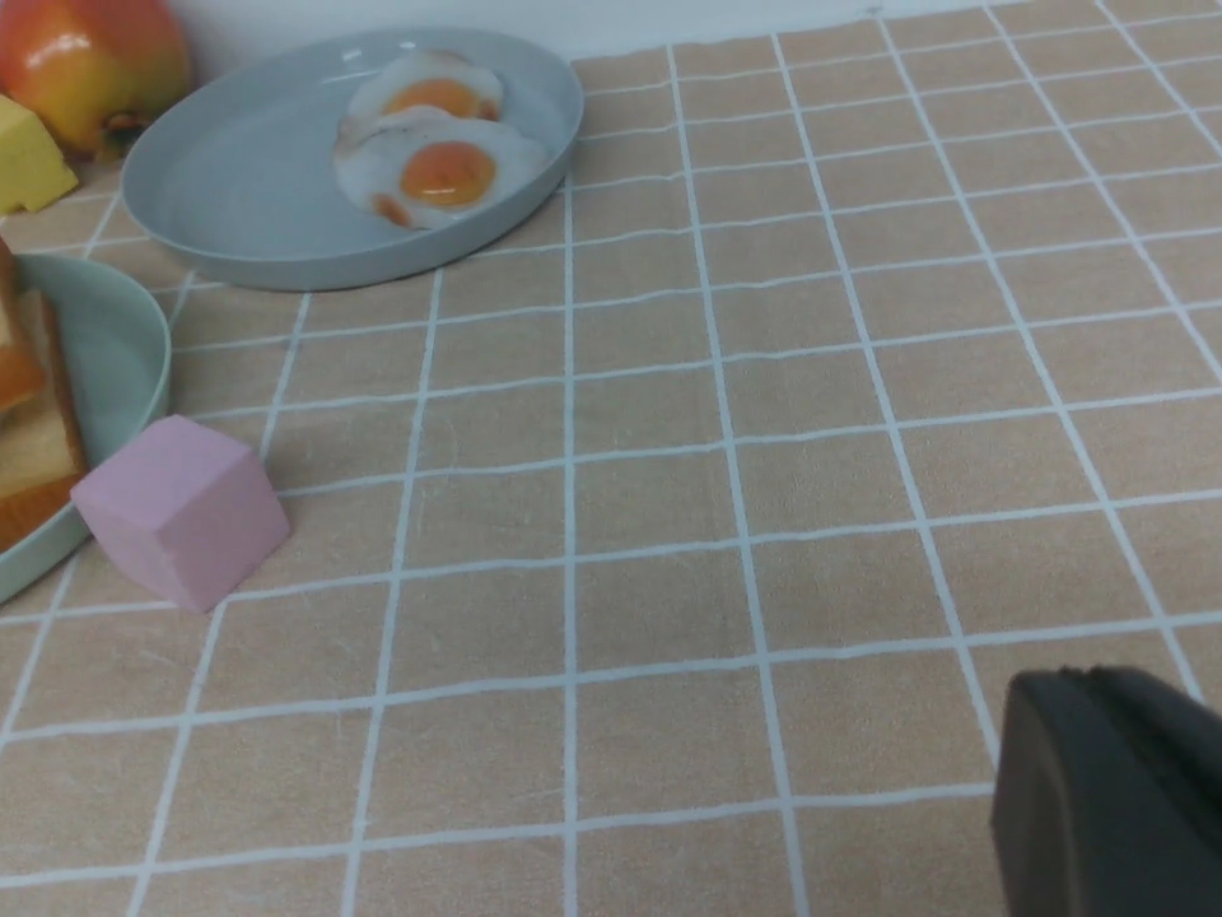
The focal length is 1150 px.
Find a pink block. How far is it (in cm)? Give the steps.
Position in the image: (176, 504)
Endpoints: (117, 566), (257, 456)
Apparent span = √((257 − 117)² + (566 − 456)²) = 178 px
Actual span ≈ 4.9 cm
Distance = focal length × actual span ÷ apparent span = 1150 × 4.9 ÷ 178 = 31.7 cm
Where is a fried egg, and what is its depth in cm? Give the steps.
Position in the image: (442, 163)
Endpoints: (351, 200), (512, 128)
Apparent span = √((512 − 351)² + (200 − 128)²) = 176 px
Actual span ≈ 7.2 cm
Distance = focal length × actual span ÷ apparent span = 1150 × 7.2 ÷ 176 = 47.0 cm
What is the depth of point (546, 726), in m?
0.275
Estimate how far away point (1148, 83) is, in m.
0.461
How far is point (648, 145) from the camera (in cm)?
47.2
